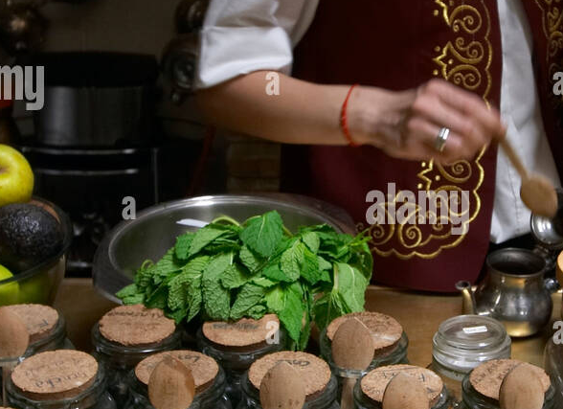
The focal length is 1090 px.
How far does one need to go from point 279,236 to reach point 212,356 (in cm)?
21

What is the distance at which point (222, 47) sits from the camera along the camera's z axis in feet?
5.33

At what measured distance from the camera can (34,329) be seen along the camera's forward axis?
3.99ft

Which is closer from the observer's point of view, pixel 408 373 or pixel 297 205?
pixel 408 373

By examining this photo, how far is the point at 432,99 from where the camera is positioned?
4.31ft

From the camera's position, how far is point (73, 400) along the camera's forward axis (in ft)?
3.50

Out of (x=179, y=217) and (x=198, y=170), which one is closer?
(x=179, y=217)

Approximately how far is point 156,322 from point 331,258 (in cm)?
25

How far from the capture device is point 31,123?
10.6 feet

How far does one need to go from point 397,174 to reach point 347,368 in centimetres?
72

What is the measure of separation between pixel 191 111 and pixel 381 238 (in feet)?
5.27

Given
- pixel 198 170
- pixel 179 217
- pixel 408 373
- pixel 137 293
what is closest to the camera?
pixel 408 373

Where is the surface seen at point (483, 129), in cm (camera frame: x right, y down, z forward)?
(24, -9, 129)

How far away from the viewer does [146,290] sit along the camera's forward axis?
1294 mm

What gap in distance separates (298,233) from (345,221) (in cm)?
16

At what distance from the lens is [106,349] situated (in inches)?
46.5

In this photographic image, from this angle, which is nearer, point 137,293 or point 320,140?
point 137,293

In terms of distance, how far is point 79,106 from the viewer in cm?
278

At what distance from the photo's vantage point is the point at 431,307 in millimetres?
1532

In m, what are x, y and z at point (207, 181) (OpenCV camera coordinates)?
(-0.22, -0.07, 3.28)

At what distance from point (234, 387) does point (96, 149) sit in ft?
5.71

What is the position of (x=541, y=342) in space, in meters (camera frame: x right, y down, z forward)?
(0.34, 0.18, 1.39)

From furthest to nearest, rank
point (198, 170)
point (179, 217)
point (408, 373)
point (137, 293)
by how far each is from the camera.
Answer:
1. point (198, 170)
2. point (179, 217)
3. point (137, 293)
4. point (408, 373)
